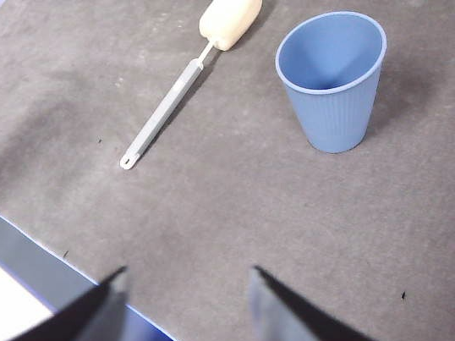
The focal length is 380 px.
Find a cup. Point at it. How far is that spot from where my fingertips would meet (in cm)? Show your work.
Where the fingertips would meet: at (190, 275), depth ~ 13.4 cm
Cup: at (334, 80), depth ~ 36.9 cm
Forward = object depth - fingertip depth = 36.9 - 13.4 = 23.5 cm
Right of the fingertips ~ 13.8 cm
Down from the fingertips ~ -14.3 cm
Straight-line distance = sqrt(forward**2 + right**2 + down**2) = sqrt(23.5**2 + 13.8**2 + (-14.3)**2) = 30.8 cm
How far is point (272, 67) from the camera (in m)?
0.453
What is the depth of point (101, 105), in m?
0.542
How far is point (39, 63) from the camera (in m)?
0.650
